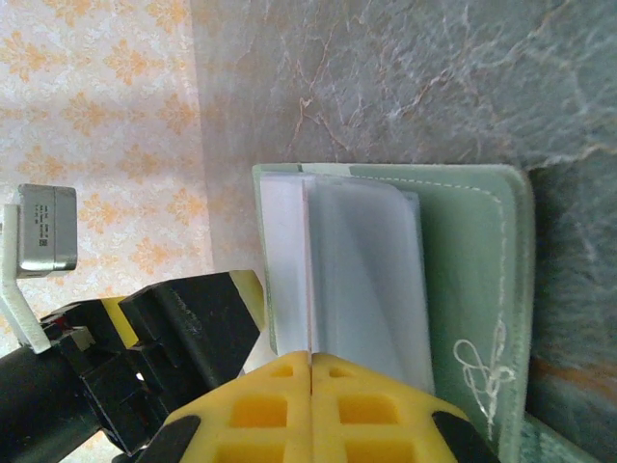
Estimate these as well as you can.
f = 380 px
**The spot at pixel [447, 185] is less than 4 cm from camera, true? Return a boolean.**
false

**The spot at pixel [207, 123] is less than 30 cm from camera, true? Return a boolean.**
false

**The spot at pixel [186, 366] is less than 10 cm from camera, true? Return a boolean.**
false

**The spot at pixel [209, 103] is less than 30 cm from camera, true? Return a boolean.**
false

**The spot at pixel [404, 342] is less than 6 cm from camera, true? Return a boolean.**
false

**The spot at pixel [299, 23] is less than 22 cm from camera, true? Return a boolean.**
true

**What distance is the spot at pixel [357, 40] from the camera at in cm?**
10.4 cm

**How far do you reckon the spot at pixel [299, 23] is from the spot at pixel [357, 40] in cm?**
5.0 cm

